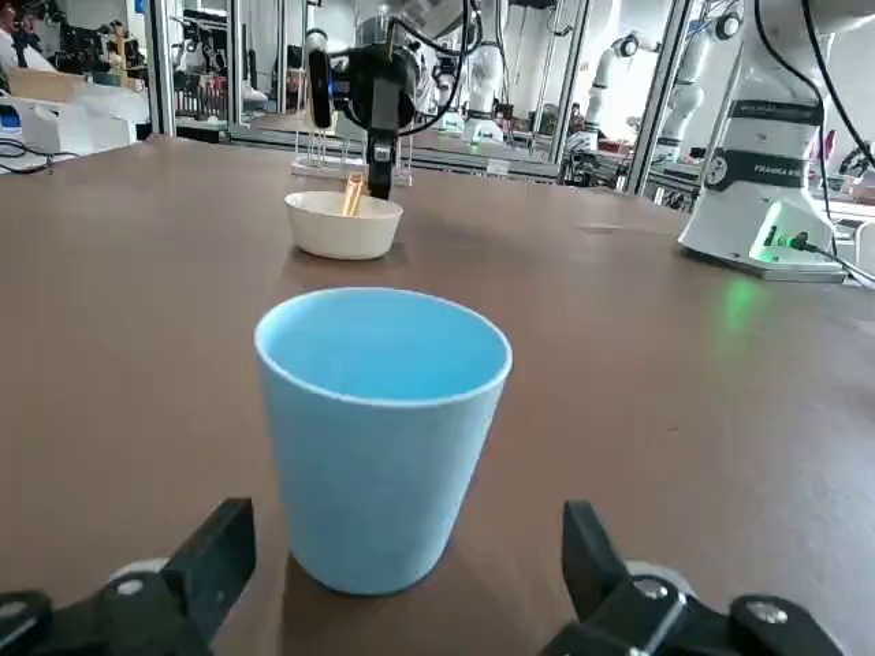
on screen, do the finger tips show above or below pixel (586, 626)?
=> Above.
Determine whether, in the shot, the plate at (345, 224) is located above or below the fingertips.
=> Above.
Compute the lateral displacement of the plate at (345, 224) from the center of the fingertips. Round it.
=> Left 9 cm.
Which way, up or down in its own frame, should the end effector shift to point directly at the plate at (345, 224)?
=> Up.
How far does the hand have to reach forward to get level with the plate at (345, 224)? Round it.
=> About 36 cm.
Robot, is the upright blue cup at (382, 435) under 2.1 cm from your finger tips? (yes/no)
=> No.
